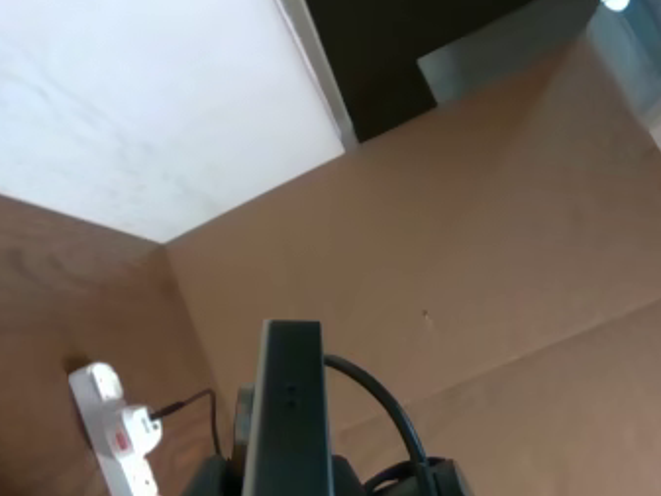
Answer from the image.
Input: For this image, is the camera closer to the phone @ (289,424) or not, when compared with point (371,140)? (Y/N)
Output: Y
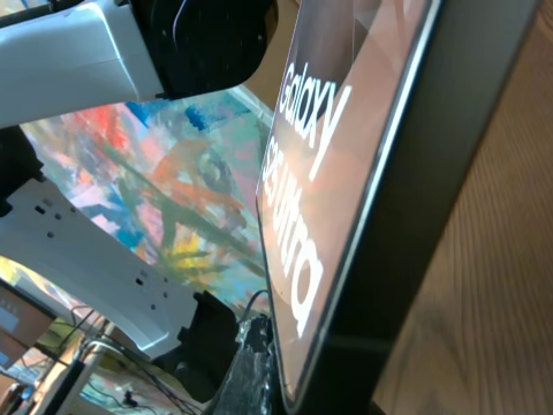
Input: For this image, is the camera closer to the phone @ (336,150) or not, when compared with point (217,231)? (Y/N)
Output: Y
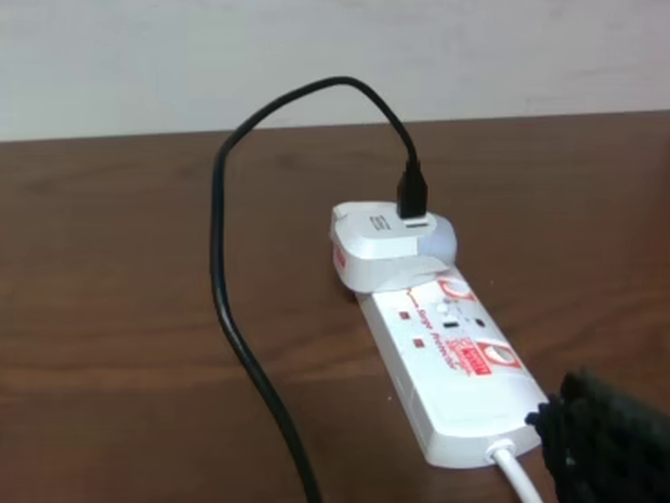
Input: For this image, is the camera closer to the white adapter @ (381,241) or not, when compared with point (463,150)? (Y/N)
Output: Y
